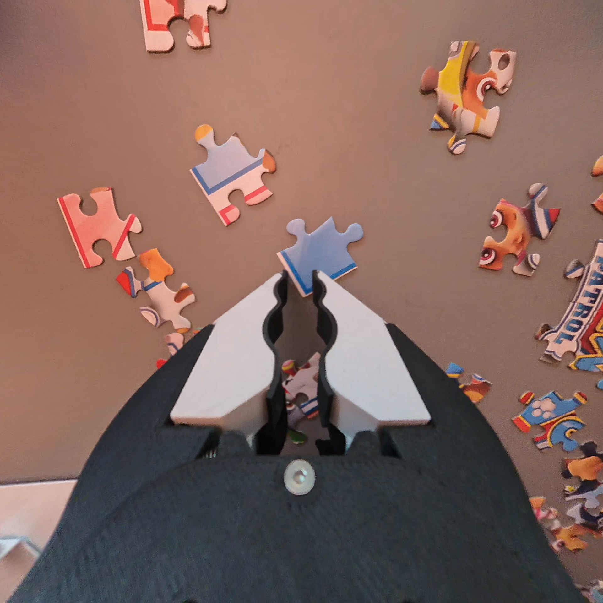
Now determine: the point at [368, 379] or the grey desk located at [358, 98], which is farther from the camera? the grey desk located at [358, 98]
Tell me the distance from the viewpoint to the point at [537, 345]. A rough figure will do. 6 inches
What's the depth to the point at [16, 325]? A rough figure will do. 6 inches
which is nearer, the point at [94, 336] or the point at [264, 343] the point at [264, 343]
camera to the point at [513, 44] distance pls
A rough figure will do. 5 inches
